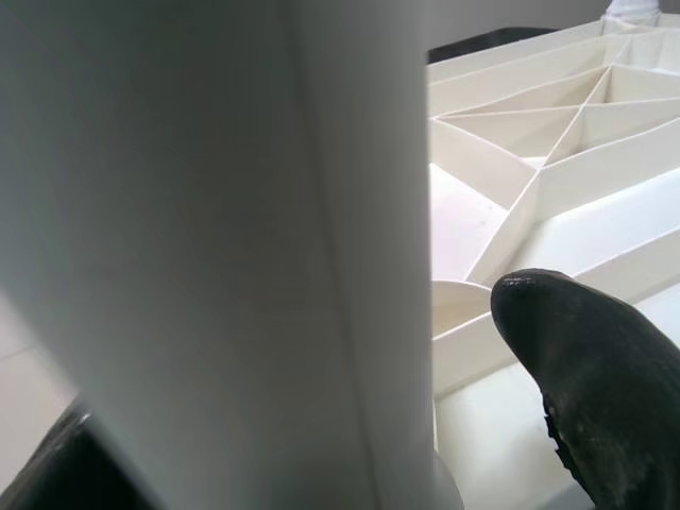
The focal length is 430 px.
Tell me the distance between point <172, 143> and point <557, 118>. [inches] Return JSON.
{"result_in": 11.0}

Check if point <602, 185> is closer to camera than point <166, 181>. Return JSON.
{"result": false}

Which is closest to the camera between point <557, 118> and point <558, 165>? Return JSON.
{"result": "point <558, 165>"}

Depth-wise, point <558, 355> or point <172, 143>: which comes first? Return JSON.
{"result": "point <172, 143>"}

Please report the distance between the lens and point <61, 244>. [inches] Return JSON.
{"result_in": 2.4}

